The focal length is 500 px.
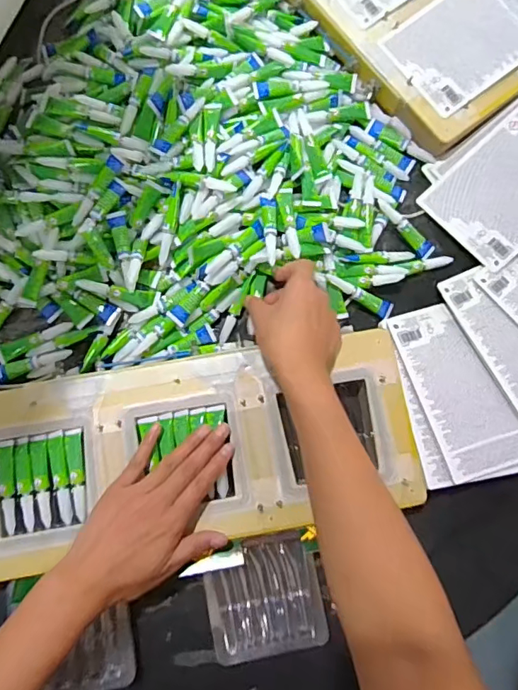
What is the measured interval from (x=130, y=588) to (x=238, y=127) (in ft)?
1.47

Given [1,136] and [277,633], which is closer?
[277,633]

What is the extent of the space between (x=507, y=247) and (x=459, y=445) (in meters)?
0.22

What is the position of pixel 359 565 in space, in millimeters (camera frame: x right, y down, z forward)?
(68, 151, 354)

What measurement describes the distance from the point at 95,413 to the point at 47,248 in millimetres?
178

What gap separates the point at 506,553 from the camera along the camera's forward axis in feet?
1.64

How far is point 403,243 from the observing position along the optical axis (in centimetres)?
55.1

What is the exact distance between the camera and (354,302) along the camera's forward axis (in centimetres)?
52.9

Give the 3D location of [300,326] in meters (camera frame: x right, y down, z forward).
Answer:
(0.035, -0.016, 0.435)

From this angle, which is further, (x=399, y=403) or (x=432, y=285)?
(x=432, y=285)

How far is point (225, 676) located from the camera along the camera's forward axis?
0.48 metres

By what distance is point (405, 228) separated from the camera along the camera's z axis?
534 mm

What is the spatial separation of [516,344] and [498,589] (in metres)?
0.24

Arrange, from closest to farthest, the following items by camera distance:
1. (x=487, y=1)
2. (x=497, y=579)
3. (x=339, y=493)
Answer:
(x=339, y=493), (x=497, y=579), (x=487, y=1)

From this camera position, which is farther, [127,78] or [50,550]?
[127,78]

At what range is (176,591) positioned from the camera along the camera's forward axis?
0.48 m

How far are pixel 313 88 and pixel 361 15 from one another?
0.322 feet

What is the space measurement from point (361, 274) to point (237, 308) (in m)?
0.14

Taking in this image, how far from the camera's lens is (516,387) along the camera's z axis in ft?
1.65

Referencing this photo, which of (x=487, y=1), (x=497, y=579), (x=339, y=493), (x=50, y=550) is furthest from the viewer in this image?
(x=487, y=1)

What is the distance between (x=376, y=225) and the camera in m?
0.54

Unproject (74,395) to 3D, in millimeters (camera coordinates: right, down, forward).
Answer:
(-174, 47, 469)

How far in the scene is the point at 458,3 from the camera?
0.56 metres
